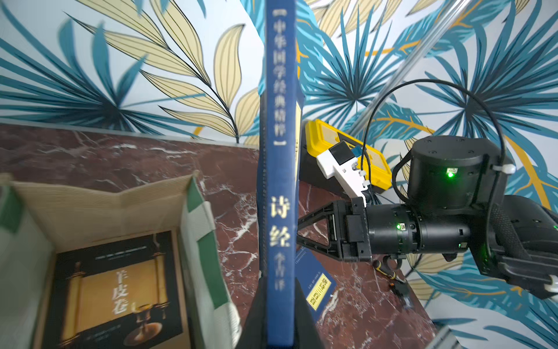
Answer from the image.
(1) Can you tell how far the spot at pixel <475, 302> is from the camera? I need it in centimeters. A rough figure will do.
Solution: The depth is 59 cm.
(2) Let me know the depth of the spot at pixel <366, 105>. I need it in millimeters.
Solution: 868 mm, roughly.
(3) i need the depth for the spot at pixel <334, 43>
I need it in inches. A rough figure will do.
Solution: 24 in or so.
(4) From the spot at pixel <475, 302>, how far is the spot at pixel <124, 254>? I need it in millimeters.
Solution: 913 mm or so.
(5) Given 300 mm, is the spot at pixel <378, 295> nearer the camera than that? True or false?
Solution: false
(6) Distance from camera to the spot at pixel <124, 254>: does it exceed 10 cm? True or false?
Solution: true
